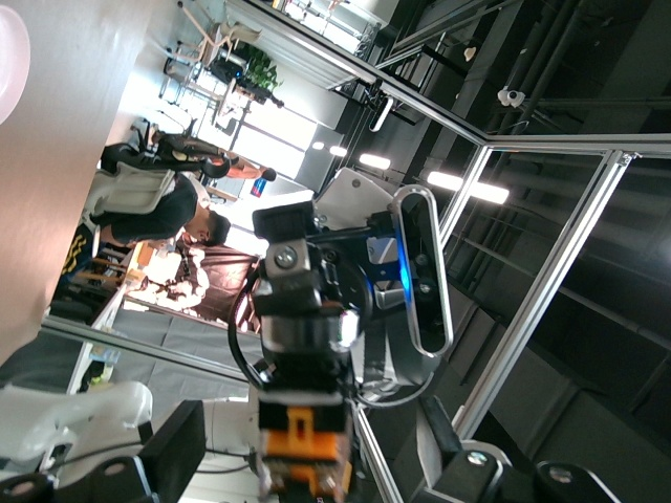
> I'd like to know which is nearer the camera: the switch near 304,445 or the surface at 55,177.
The switch near 304,445.
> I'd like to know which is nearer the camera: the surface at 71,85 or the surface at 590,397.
The surface at 71,85.
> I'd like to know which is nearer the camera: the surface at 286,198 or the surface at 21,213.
The surface at 286,198.
